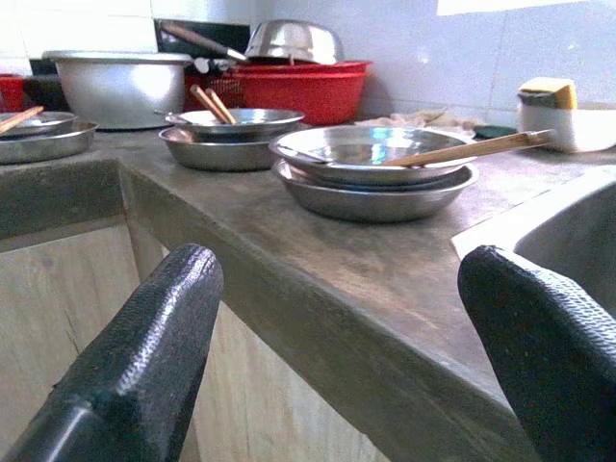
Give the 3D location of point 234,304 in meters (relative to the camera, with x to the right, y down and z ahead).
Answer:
(-0.055, 0.060, 0.310)

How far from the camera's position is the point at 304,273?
9.10 inches

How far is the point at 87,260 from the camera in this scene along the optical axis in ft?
1.749

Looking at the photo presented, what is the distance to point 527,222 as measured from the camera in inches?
11.74

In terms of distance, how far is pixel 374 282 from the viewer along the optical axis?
0.725ft

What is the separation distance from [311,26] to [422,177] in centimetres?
58.1

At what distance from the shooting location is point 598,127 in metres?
0.485

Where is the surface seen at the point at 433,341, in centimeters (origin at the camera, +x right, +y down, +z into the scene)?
(5.8, 5.0, 17.4)

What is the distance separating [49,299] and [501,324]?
1.916 feet

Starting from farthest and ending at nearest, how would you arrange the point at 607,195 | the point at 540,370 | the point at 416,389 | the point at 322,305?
the point at 607,195, the point at 322,305, the point at 416,389, the point at 540,370

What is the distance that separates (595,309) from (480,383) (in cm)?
9.5

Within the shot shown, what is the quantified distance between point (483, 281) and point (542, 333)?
0.81 inches

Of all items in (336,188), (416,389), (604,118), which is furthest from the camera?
(604,118)

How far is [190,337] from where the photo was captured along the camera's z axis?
7.5cm

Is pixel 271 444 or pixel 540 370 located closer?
pixel 540 370

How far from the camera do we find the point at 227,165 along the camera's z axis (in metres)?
0.424

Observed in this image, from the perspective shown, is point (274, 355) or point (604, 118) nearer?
point (274, 355)

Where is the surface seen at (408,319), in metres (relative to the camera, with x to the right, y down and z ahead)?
(0.051, 0.044, 0.190)

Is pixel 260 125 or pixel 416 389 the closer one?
pixel 416 389

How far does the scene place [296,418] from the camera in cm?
32.9

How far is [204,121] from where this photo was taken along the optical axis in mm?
519

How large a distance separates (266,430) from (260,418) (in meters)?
0.014

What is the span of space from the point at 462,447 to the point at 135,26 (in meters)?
1.106
